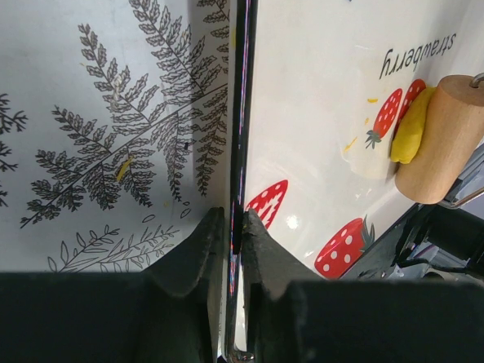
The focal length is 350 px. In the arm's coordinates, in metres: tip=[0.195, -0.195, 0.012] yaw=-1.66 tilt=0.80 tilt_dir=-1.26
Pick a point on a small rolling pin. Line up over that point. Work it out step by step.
Small rolling pin: at (464, 109)
Going straight down, the gripper lands at: (230, 215)
Offset right in the image ≈ 0.171 m
Offset up in the image ≈ 0.007 m
Image right, in the arm's axes = (cos(yaw), sin(yaw)) = (cos(-1.66), sin(-1.66)) = (-0.089, -0.996)
Image up, in the arm's axes = (-sin(yaw), cos(yaw)) = (0.996, -0.089)
Move = offset right × image right + offset up × image up = 0.171 × (-0.089, -0.996) + 0.007 × (0.996, -0.089) = (-0.008, -0.171) m
New position = tip + move = (0.195, -0.195) + (-0.008, -0.171) = (0.187, -0.366) m
Distance to move = √((-0.008)² + (-0.171)²) = 0.171 m
Lined up already (within 0.02 m)? 0.171 ≥ 0.02, so no
